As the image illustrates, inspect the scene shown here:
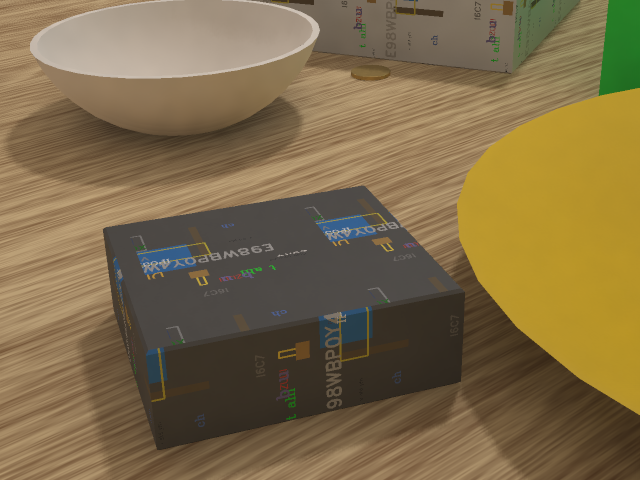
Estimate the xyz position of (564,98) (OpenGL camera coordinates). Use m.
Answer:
(0.109, 0.063, -0.457)

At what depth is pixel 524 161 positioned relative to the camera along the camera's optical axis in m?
0.340

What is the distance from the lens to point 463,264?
1.054ft

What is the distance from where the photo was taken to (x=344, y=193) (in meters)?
0.303

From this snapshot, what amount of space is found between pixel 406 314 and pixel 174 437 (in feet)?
0.206

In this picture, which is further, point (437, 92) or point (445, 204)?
point (437, 92)

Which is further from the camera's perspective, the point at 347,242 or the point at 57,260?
the point at 57,260

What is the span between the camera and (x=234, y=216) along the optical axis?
0.954 feet

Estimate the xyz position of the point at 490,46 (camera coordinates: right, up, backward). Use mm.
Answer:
(81, 92, -487)

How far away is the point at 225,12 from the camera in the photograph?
485 mm

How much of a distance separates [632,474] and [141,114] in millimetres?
241

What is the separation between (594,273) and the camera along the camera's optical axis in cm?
29.6

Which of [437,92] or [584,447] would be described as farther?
[437,92]

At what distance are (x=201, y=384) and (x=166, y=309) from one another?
2.1 centimetres

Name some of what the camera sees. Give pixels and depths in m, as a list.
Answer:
- box [279,313]: 0.243 m
- bowl [176,51]: 0.485 m

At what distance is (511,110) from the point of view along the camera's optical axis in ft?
1.459

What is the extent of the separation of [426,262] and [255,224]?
0.170ft

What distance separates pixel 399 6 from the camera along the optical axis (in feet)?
1.634
